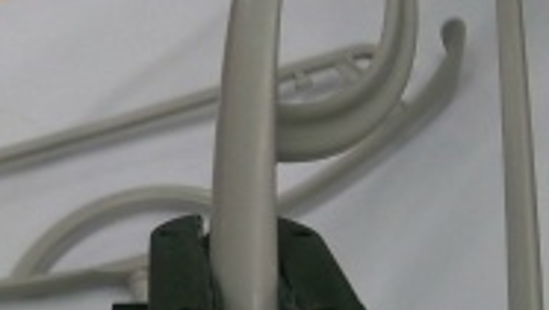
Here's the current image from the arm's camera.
Along the viewing direction, how far away is the spot at column 293, row 95? No need to be exact.
Answer:
Roughly 38 centimeters
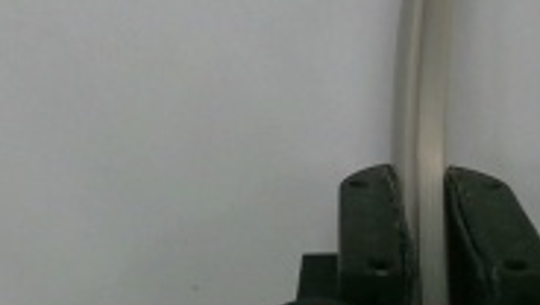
Along the viewing direction, how far away is the spot at column 418, row 60? No need to be exact.
Answer:
Roughly 10 centimeters
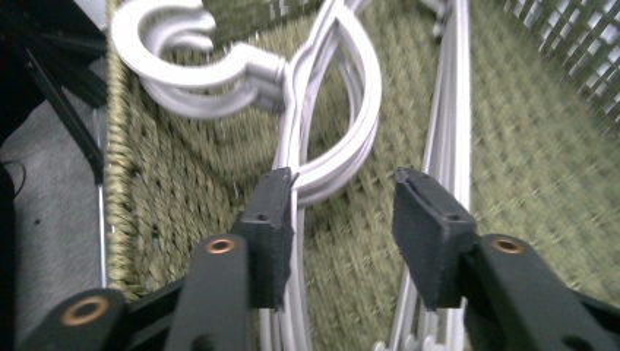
Along the viewing direction, how far away is the spot at column 604, row 51? No need to be exact.
Answer:
Roughly 18 centimeters
